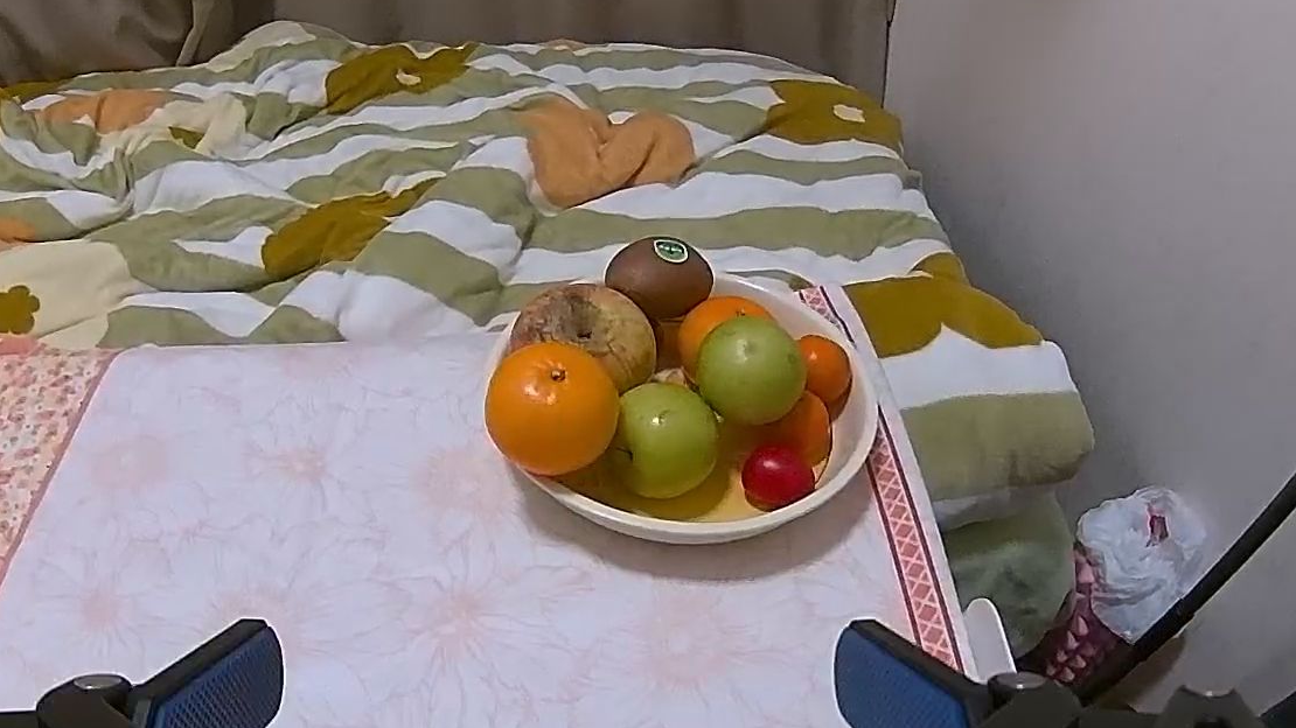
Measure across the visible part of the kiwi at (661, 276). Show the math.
Actual size ≈ 4.9 cm
Endpoints: (624, 247), (697, 304)
Size in pixels = √((697 - 624)² + (304 - 247)²) = 93 px
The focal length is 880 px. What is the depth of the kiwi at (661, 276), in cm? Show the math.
Depth = focal length · actual size / size in pixels = 880 · 4.9 / 93 = 46.4 cm
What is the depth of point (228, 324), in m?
0.834
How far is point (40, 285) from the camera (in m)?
0.847
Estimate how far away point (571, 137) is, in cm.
101.5
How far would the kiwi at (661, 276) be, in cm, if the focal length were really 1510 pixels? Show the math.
Depth = focal length · actual size / size in pixels = 1510 · 4.9 / 93 = 79.6 cm
